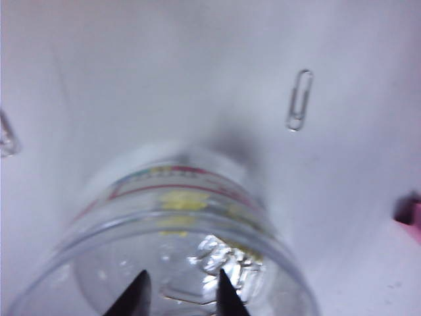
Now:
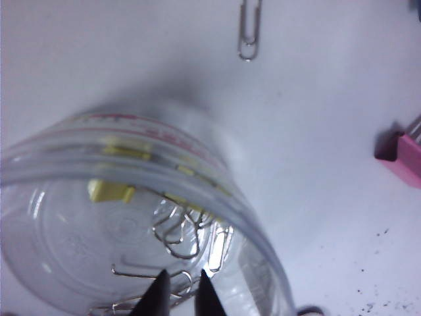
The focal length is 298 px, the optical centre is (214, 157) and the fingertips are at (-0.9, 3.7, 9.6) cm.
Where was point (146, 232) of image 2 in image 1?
[191, 263]
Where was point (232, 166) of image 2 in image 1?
[272, 216]
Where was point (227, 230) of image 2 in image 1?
[260, 269]
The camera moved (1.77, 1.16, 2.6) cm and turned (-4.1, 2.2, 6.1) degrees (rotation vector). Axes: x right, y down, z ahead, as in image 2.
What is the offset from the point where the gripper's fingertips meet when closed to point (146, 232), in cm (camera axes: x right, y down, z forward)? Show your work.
Same point in image 1: (191, 263)
Lens distortion: small
Corrected for the turn = (191, 263) rotated by (4.1, -2.2, -6.1) degrees = (190, 242)
Disparity in x = 190 - 146 = 44 px
Pixels from centre = 190 - 214 = -24 px
Depth = (focal length * move right - pixels from centre * move ahead) / disparity = (298 * 1.77 - (-24) * 2.6) / 44 = (527.46 - (-62.4)) / 44 = 589.86 / 44 = 13.4 cm
Right of the camera = (x - centre x) * depth / focal length = (146 - 214) * 13.4 / 298 = -3.1 cm
Down from the camera = (y - centre y) * depth / focal length = (232 - 157) * 13.4 / 298 = 3.4 cm
Offset = (right, down, depth) - fingertips = (-3.1, 3.4, 13.4) - (-0.9, 3.7, 9.6) = (-2.2, -0.3, 3.8) cm
Between the fingers? no
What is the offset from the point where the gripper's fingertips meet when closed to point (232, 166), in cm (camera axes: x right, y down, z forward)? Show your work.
Same point in image 1: (272, 216)
Lens distortion: small
Corrected for the turn = (272, 216) rotated by (4.1, -2.2, -6.1) degrees = (264, 188)
Disparity in x = 264 - 232 = 32 px
Pixels from centre = 264 - 214 = 50 px
Depth = (focal length * move right - pixels from centre * move ahead) / disparity = (298 * 1.77 - 50 * 2.6) / 32 = (527.46 - 130) / 32 = 397.46 / 32 = 12.4 cm
Right of the camera = (x - centre x) * depth / focal length = (232 - 214) * 12.4 / 298 = 0.7 cm
Down from the camera = (y - centre y) * depth / focal length = (166 - 157) * 12.4 / 298 = 0.4 cm
Offset = (right, down, depth) - fingertips = (0.7, 0.4, 12.4) - (-0.9, 3.7, 9.6) = (1.6, -3.3, 2.8) cm
Between the fingers? no
